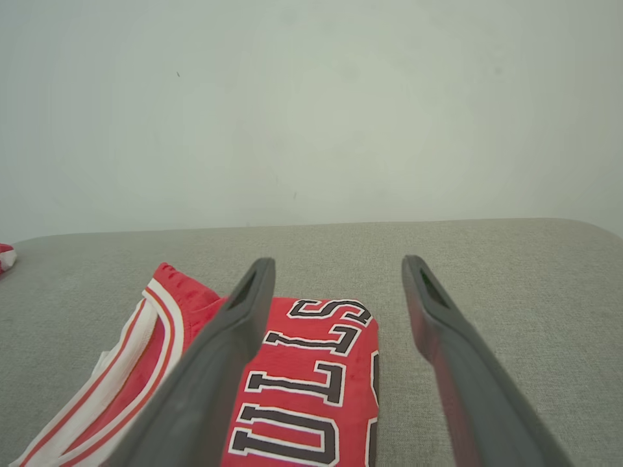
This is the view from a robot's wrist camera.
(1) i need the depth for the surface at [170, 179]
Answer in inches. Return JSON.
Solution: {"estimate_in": 28.3}
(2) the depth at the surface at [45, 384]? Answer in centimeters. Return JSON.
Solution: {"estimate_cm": 26.9}
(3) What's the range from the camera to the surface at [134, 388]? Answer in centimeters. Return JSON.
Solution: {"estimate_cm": 22.5}
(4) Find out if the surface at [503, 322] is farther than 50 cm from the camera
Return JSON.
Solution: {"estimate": false}
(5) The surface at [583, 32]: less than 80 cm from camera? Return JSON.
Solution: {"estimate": true}
